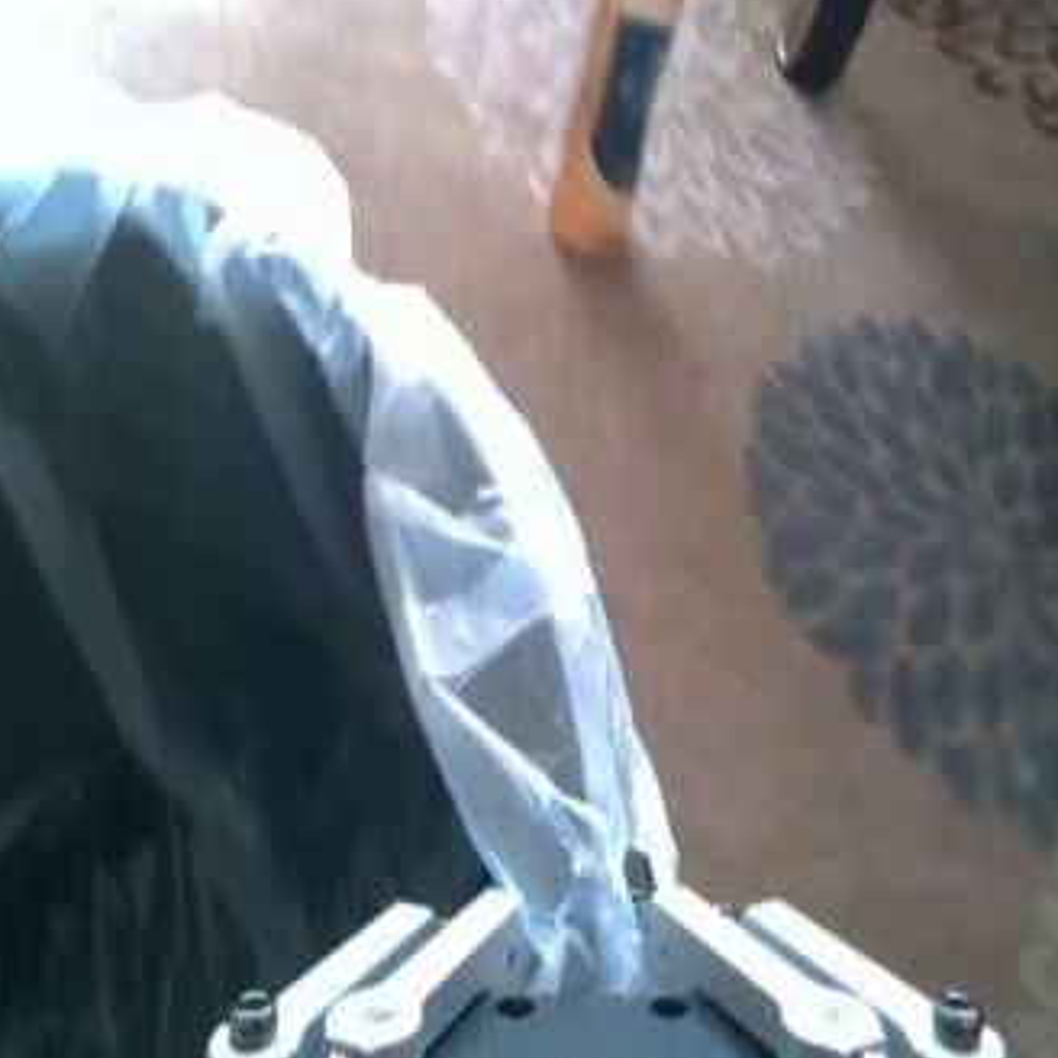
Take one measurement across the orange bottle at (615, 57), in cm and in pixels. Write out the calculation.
Real span ≈ 5.5 cm
Opposite edges: (585, 50), (663, 69)
Span in pixels = √((663 − 585)² + (69 − 50)²) = 80 px
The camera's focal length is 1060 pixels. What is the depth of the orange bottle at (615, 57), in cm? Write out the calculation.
Depth = focal length × real span ÷ span in pixels = 1060 × 5.5 ÷ 80 = 72.9 cm
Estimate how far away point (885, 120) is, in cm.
103.2
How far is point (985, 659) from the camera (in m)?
0.675
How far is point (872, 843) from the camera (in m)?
0.584
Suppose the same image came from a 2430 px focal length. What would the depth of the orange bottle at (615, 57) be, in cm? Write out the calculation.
Depth = focal length × real span ÷ span in pixels = 2430 × 5.5 ÷ 80 = 167.1 cm
